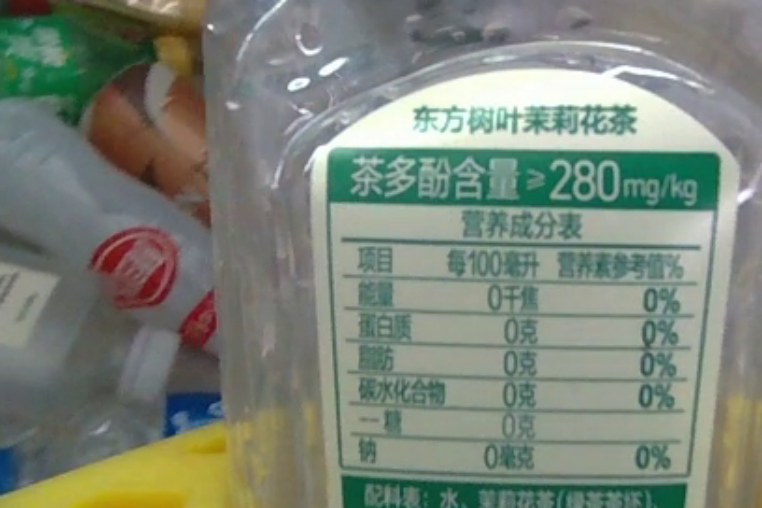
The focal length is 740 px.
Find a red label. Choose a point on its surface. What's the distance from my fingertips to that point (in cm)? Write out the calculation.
Where the fingertips would meet: at (501, 448), depth ≈ 9.3 cm
Red label: at (135, 260), depth ≈ 32.8 cm
Forward = object depth - fingertip depth = 32.8 - 9.3 = 23.5 cm
Right of the fingertips ≈ -16.1 cm
Down from the fingertips ≈ 0.4 cm
Distance = √(forward² + right² + down²) = √(23.5² + (-16.1)² + 0.4²) = 28.5 cm
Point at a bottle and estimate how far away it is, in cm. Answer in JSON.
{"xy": [23, 170], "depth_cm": 32.6}
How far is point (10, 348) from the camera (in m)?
0.280
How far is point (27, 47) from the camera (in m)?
0.358
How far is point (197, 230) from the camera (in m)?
0.347
